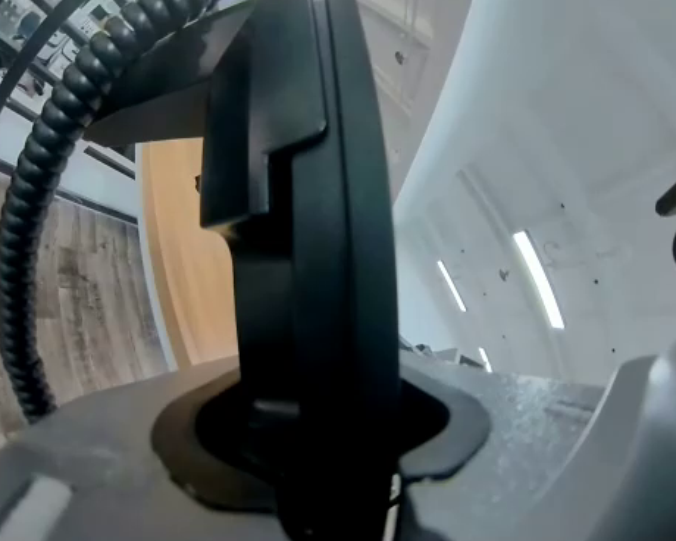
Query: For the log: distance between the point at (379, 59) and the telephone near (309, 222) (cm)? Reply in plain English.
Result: distance from the point at (379, 59) to the telephone near (309, 222) is roughly 499.6cm
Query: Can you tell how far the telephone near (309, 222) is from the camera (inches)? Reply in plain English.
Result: The telephone near (309, 222) has a depth from the camera of 2.4in.
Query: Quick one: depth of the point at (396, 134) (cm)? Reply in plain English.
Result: The distance between the lens and the point at (396, 134) is 417.0cm.
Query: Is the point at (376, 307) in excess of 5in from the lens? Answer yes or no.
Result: No
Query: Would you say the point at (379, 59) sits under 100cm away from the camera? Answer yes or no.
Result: No
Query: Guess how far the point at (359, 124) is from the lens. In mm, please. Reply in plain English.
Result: The distance from the camera to the point at (359, 124) is 56mm.
